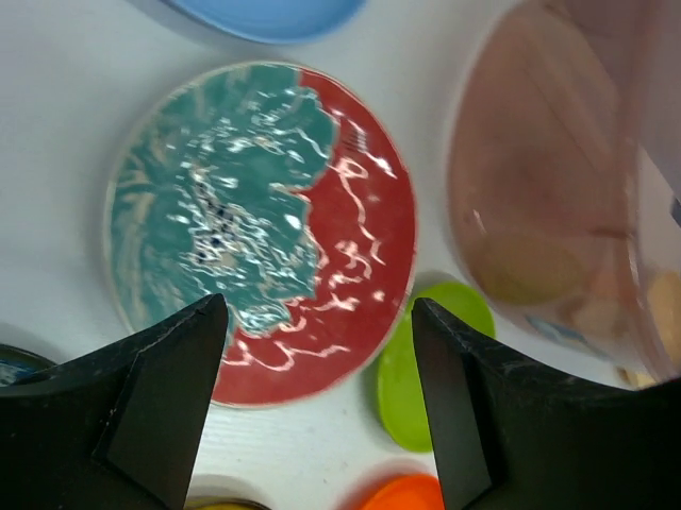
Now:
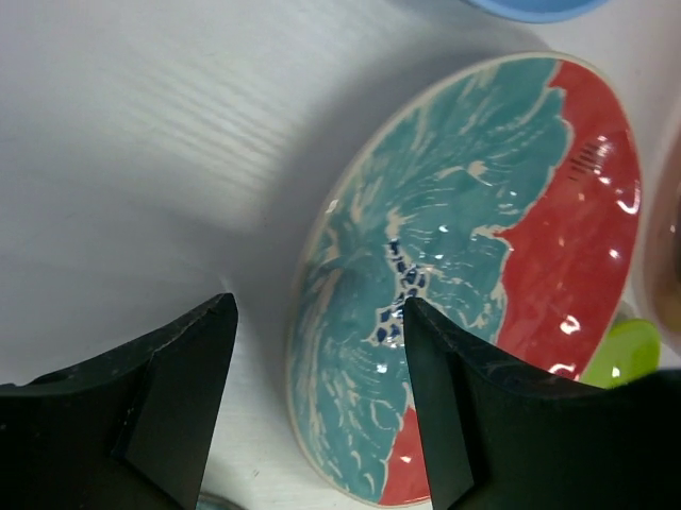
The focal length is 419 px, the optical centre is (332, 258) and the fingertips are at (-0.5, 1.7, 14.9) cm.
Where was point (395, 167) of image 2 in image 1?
[186, 127]
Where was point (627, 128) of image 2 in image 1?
[377, 123]
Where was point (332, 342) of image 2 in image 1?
[153, 250]
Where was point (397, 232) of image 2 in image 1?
[201, 177]
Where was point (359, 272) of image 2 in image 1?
[171, 202]
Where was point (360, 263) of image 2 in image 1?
[171, 195]
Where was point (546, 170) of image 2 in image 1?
[324, 148]
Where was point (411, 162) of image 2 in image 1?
[200, 126]
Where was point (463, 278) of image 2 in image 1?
[270, 223]
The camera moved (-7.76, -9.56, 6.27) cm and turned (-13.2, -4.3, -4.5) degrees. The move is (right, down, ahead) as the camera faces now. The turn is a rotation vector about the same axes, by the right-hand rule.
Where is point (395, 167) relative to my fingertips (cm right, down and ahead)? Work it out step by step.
Same point in image 1: (186, 127)
Lens distortion: small
Corrected for the turn = (186, 127) rotated by (13.2, 4.3, 4.5) degrees = (222, 4)
Parallax in x = 222 − 395 = -173 px
Pixels from centre = 222 − 332 = -110 px
Depth = (focal length × move right − pixels from centre × move ahead) ÷ parallax = (419 × (-7.76) − (-110) × 6.27) ÷ (-173) = (-3251.44 − (-689.7)) ÷ (-173) = -2561.74 ÷ (-173) = 14.8 cm
Right of the camera = (x − centre x) × depth ÷ focal length = (395 − 332) × 14.8 ÷ 419 = 2.2 cm
Down from the camera = (y − centre y) × depth ÷ focal length = (167 − 258) × 14.8 ÷ 419 = -3.2 cm
Offset = (right, down, depth) − fingertips = (2.2, -3.2, 14.8) − (-0.5, 1.7, 14.9) = (2.7, -4.9, -0.1) cm
Would closing now pinch that exact spot? no
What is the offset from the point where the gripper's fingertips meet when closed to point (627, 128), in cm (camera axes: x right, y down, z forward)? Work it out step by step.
Same point in image 1: (377, 123)
Lens distortion: small
Corrected for the turn = (377, 123) rotated by (13.2, 4.3, 4.5) degrees = (432, 9)
Parallax in x = 432 − 627 = -195 px
Pixels from centre = 432 − 332 = 100 px
Depth = (focal length × move right − pixels from centre × move ahead) ÷ parallax = (419 × (-7.76) − 100 × 6.27) ÷ (-195) = (-3251.44 − 627) ÷ (-195) = -3878.44 ÷ (-195) = 19.9 cm
Right of the camera ≈ 14.2 cm
Down from the camera ≈ -6.3 cm
Offset = (right, down, depth) − fingertips = (14.2, -6.3, 19.9) − (-0.5, 1.7, 14.9) = (14.7, -8.0, 5.0) cm
Would closing now pinch that exact spot? no
